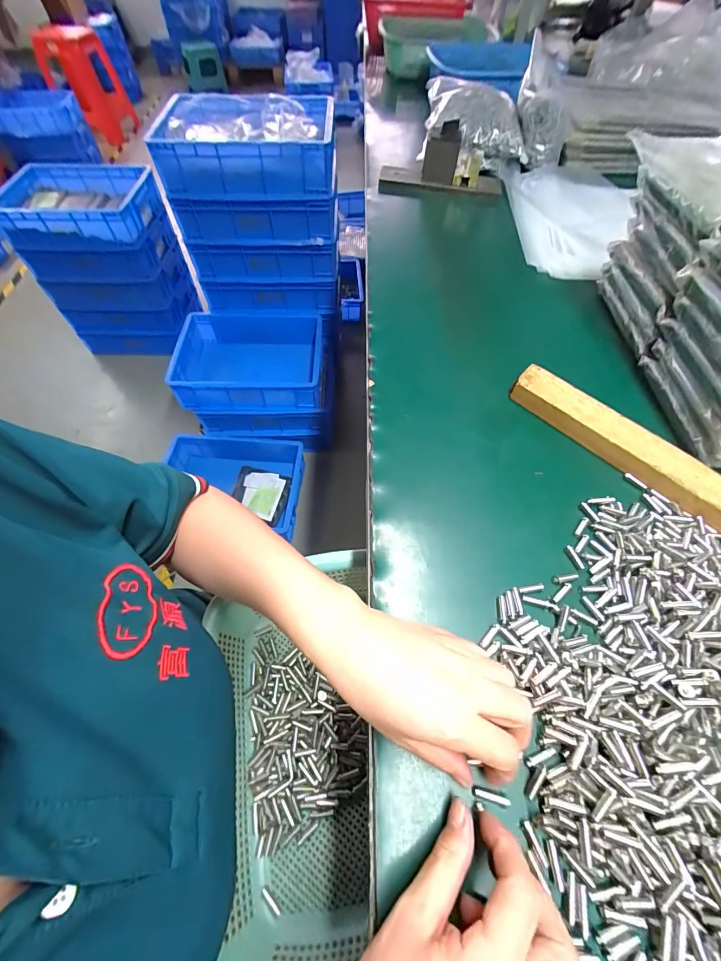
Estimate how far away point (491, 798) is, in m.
0.23
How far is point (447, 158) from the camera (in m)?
0.60
